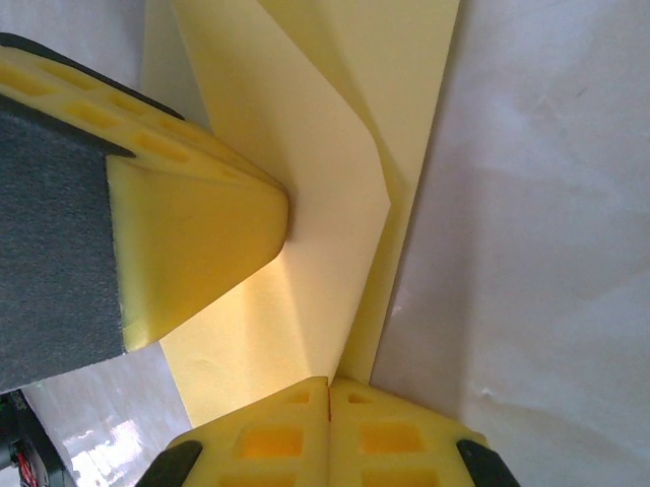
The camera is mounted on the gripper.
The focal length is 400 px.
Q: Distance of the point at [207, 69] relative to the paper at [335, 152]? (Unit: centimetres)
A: 5 centimetres
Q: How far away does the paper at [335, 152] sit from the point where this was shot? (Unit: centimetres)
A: 8 centimetres
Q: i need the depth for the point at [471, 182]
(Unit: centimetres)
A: 6 centimetres
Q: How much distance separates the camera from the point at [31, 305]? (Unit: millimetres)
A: 62 millimetres
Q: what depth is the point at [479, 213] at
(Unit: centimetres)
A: 6 centimetres
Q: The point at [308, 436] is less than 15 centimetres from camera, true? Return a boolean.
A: True
